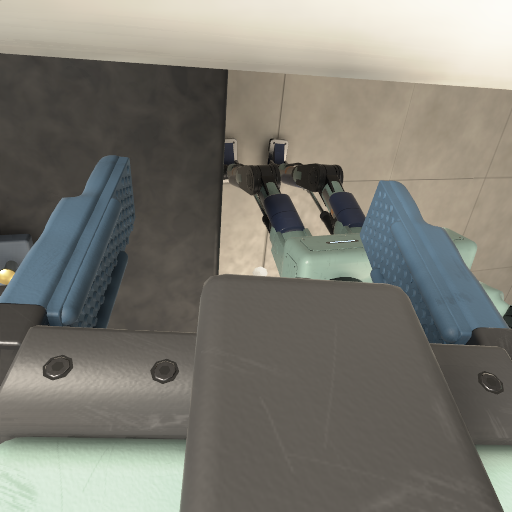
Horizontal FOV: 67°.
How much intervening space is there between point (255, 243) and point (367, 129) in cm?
64.8

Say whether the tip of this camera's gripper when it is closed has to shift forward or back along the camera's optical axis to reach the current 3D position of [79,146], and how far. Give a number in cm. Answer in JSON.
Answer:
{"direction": "forward", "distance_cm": 40.2}

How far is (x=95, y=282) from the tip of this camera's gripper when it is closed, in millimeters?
72

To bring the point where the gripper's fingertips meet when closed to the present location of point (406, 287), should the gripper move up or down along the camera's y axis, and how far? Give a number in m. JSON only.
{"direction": "down", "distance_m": 0.033}

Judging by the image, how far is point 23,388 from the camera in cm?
6.2

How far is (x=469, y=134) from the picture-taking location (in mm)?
1729

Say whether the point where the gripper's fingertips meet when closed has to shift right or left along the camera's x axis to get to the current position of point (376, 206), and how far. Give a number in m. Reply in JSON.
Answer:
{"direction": "right", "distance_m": 0.048}

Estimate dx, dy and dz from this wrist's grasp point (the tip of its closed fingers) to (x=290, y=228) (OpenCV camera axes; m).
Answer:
(0.082, -0.042, 0.758)

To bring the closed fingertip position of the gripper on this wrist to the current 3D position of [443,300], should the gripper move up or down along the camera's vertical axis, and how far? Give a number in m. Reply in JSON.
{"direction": "down", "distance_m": 0.035}

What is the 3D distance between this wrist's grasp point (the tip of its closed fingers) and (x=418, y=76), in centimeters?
7.2

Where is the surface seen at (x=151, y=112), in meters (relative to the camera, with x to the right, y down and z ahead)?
(-0.152, -0.209, 0.566)

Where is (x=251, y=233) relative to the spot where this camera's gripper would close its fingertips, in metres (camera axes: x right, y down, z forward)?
(-0.018, -0.072, 1.480)

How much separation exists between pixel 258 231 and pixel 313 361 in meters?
1.600

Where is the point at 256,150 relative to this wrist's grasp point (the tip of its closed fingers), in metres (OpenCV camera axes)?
(0.002, -0.374, 1.307)

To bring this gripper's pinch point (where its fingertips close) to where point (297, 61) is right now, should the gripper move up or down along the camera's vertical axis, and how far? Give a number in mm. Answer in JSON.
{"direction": "up", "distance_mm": 22}

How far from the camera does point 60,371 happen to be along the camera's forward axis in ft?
0.213

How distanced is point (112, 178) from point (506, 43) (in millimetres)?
116

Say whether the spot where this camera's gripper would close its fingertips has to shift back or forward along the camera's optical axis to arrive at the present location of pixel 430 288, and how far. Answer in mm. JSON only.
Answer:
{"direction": "back", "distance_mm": 48}

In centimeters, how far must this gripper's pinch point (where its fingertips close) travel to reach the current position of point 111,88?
47.5

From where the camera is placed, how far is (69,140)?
551 millimetres
